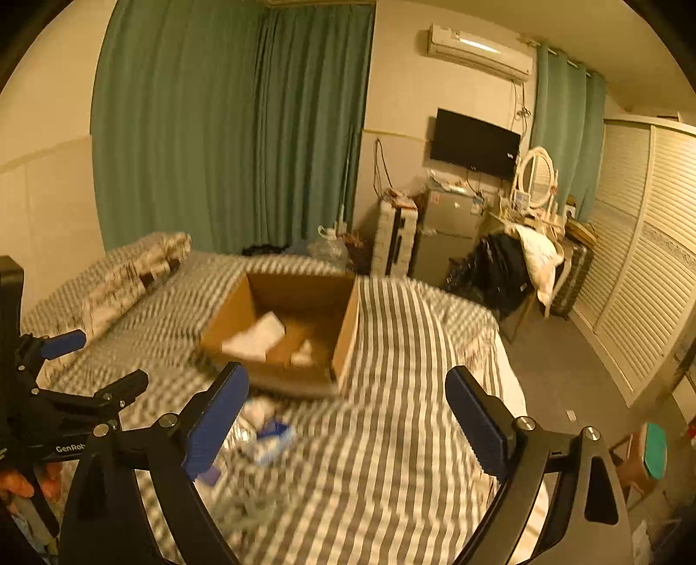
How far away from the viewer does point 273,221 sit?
2.347 m

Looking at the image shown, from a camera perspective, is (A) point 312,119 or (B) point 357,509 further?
(A) point 312,119

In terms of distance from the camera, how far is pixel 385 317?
1.620 ft

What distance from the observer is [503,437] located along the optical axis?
6.3 centimetres

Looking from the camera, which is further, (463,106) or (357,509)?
(463,106)

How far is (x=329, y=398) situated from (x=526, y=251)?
42.13 inches

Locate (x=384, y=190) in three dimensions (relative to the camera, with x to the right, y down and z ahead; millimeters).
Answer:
(298, -829, 2063)

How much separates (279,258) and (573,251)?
2201mm

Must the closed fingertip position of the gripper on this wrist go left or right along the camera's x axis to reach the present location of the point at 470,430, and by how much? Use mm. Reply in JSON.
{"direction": "right", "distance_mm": 44}

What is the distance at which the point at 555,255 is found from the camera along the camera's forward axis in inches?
39.64

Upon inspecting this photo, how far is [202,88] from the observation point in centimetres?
109.4

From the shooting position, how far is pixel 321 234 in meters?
1.729

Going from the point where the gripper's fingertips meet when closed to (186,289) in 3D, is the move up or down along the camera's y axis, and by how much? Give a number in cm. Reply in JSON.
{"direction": "up", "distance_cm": 4.2}

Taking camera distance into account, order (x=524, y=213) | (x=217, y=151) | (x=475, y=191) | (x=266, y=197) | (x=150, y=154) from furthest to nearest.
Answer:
(x=266, y=197) > (x=475, y=191) > (x=524, y=213) > (x=217, y=151) > (x=150, y=154)

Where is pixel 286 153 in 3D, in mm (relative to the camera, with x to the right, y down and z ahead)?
(-520, -1182, 2029)

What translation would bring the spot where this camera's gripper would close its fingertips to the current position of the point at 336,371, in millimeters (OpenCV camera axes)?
(-16, 68, 213)

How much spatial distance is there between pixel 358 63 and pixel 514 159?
1.488 meters

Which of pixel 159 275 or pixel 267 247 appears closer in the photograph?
pixel 159 275

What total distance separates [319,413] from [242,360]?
13.3 cm

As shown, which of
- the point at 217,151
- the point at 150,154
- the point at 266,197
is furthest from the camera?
the point at 266,197

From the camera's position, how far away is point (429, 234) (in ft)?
5.906

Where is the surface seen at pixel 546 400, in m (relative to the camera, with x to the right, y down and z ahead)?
(1.148, 0.624, 1.142)

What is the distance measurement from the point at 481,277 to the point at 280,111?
2.021 metres

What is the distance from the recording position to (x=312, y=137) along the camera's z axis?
1945mm

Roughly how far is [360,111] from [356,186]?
644 millimetres

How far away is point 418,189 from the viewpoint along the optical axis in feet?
6.559

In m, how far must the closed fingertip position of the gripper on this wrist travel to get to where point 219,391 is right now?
0.065
